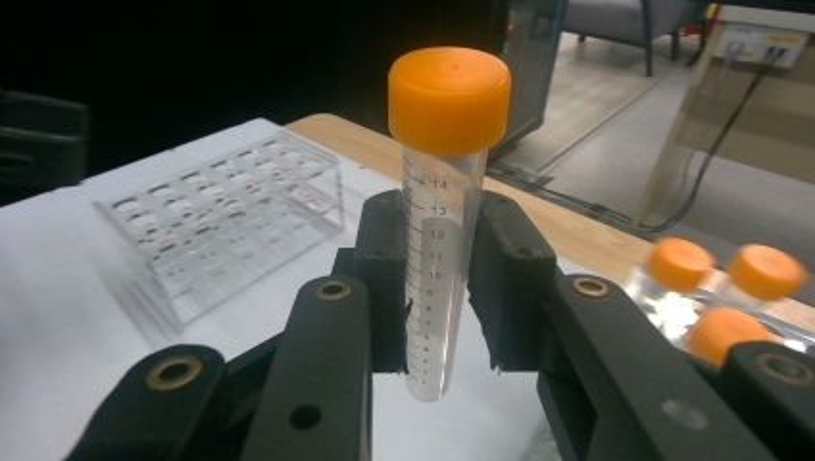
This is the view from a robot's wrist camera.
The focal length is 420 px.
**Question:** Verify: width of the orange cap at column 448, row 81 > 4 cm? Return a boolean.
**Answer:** false

